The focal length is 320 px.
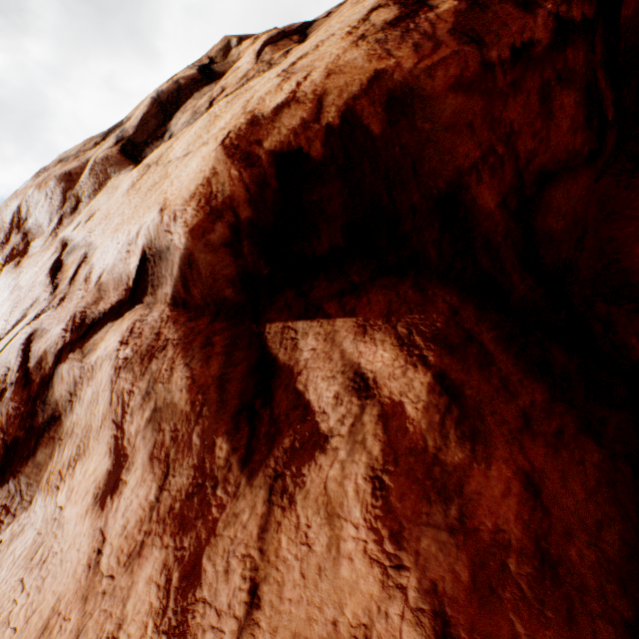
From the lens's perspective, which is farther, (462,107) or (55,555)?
(462,107)

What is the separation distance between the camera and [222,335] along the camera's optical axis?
3111mm

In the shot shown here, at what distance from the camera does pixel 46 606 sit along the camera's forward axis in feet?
7.75

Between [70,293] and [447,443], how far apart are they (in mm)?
5151

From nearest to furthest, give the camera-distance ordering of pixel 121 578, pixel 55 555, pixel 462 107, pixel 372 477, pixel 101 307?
pixel 372 477 → pixel 121 578 → pixel 55 555 → pixel 462 107 → pixel 101 307

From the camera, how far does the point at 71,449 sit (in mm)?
3221

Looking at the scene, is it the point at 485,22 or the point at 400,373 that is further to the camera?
the point at 485,22

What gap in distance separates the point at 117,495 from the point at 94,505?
0.25 metres

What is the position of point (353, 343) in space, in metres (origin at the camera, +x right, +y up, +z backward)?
(0.29, -0.21, -2.71)

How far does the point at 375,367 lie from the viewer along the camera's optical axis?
2.49 meters

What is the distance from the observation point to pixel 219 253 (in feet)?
10.9

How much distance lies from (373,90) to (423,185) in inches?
40.9

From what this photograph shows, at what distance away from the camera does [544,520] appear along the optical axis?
6.10ft

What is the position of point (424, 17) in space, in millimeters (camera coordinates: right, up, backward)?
(1124, 3224, -3410)

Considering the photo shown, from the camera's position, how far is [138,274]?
3695 mm

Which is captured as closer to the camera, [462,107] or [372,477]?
[372,477]

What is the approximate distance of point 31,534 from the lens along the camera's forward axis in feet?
9.92

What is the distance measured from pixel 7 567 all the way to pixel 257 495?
260 cm

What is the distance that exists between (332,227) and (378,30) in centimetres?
223

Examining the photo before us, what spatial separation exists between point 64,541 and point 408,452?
2.99 meters

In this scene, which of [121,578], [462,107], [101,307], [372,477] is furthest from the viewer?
[101,307]

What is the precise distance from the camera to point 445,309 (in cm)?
284

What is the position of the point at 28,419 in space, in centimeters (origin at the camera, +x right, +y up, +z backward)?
(-324, -112, -356)
